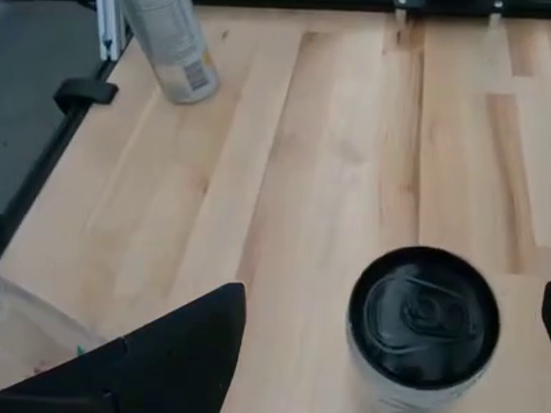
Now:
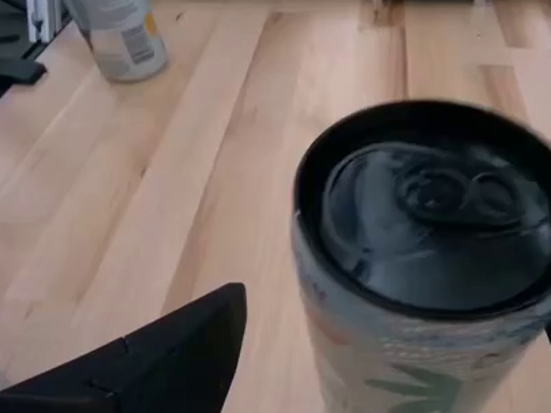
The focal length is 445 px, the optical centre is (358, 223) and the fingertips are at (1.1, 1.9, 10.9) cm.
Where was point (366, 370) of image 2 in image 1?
[378, 395]
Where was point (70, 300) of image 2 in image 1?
[160, 296]
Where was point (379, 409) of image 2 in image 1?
[386, 411]
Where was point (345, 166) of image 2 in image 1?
[378, 286]
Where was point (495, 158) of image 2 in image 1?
[459, 291]
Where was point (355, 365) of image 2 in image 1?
[372, 391]
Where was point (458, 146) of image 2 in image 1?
[440, 281]
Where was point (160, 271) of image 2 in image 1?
[224, 274]
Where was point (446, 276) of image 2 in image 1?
[422, 362]
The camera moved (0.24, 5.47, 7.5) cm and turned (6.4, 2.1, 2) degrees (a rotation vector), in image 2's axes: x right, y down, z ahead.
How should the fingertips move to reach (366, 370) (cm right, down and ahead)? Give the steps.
In image 1: (378, 395)
Lens distortion: small
Without the rotation = (378, 395) rotated by (-6.4, -2.1, -2) degrees = (369, 454)
Parallax in y = 454 - 370 = 84 px
Pixels from centre = 454 - 223 = 231 px
Depth = (focal length · move down - pixels from centre · move ahead) / parallax = (445 · 5.47 - 231 · 7.5) / 84 = (2434.15 - 1732.5) / 84 = 701.65 / 84 = 8.4 cm
Right of the camera = (x - centre x) · depth / focal length = (366 - 358) · 8.4 / 445 = 0.2 cm
Down from the camera = (y - centre y) · depth / focal length = (370 - 223) · 8.4 / 445 = 2.8 cm
From the fingertips = (right, down, depth) - fingertips = (0.2, 2.8, 8.4) - (1.1, 1.9, 10.9) = (-0.9, 0.9, -2.5) cm
If I closed now, would that point be between the fingertips? maybe
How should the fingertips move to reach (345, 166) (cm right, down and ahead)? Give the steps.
In image 1: (378, 286)
Lens distortion: small
Without the rotation = (378, 286) rotated by (-6.4, -2.1, -2) degrees = (365, 337)
Parallax in y = 337 - 166 = 171 px
Pixels from centre = 337 - 223 = 114 px
Depth = (focal length · move down - pixels from centre · move ahead) / parallax = (445 · 5.47 - 114 · 7.5) / 171 = (2434.15 - 855) / 171 = 1579.15 / 171 = 9.2 cm
Right of the camera = (x - centre x) · depth / focal length = (345 - 358) · 9.2 / 445 = -0.3 cm
Down from the camera = (y - centre y) · depth / focal length = (166 - 223) · 9.2 / 445 = -1.2 cm
From the fingertips = (right, down, depth) - fingertips = (-0.3, -1.2, 9.2) - (1.1, 1.9, 10.9) = (-1.4, -3.1, -1.7) cm
If I closed now, would that point be between the fingertips? no
